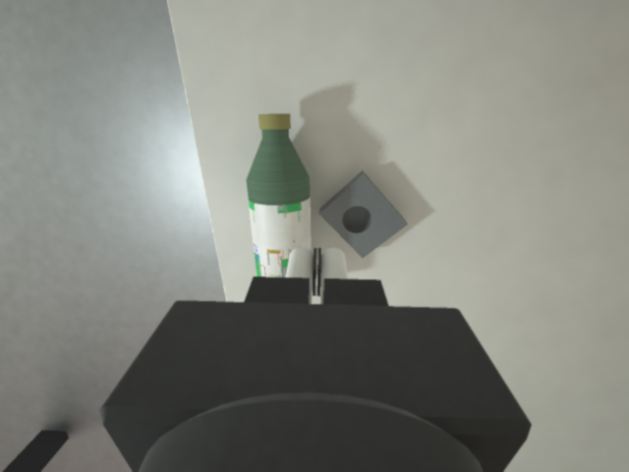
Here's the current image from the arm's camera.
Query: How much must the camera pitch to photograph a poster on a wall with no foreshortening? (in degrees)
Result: about 66 degrees
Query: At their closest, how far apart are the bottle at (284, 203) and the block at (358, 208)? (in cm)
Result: about 1.0 centimetres
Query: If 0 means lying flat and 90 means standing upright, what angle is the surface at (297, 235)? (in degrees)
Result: about 42 degrees
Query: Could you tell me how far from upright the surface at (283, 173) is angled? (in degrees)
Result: about 56 degrees
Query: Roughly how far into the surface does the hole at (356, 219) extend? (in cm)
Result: about 1.7 centimetres
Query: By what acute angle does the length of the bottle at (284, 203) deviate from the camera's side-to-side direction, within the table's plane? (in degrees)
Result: about 89 degrees
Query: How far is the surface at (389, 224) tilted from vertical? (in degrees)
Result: about 90 degrees
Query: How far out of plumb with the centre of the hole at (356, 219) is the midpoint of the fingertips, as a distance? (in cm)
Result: about 4.8 centimetres
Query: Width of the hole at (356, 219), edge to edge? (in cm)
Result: about 3.3 centimetres
